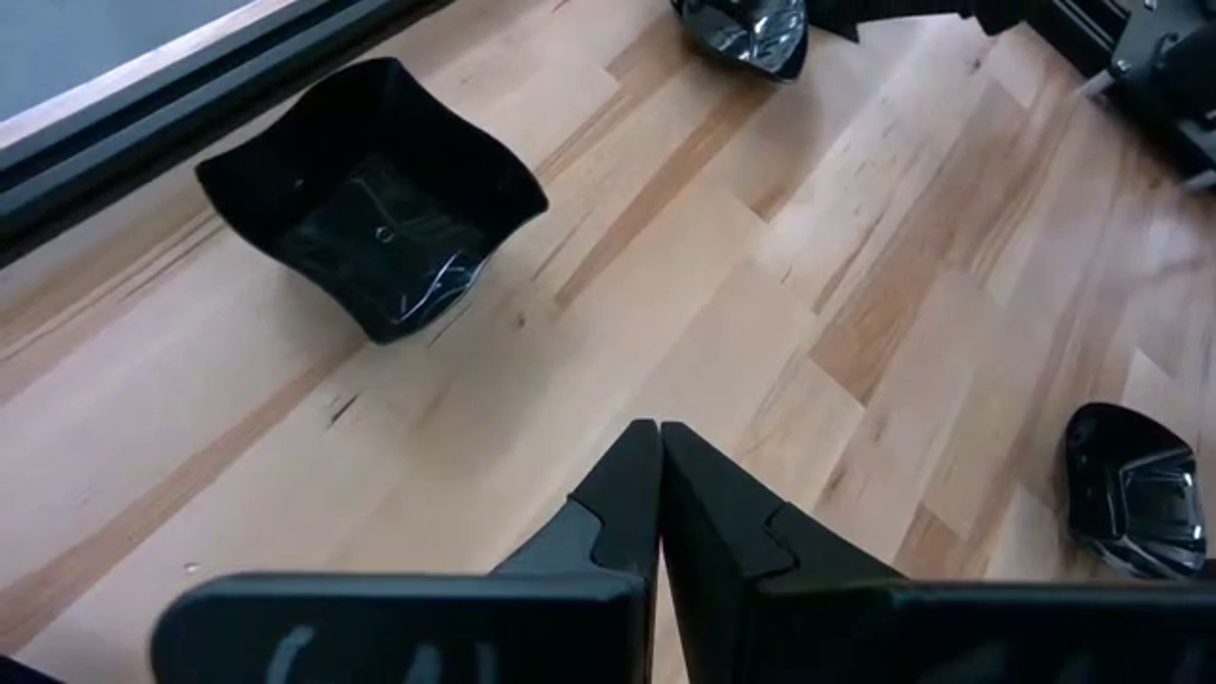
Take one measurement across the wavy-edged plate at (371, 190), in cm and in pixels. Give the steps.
Physical size ~ 8.6 cm
Edge pixels: (288, 111), (470, 284)
Size in pixels = sqrt((470 - 288)**2 + (284 - 111)**2) = 251 px
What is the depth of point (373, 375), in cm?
22.1
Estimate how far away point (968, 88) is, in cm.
40.6
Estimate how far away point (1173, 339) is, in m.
0.388
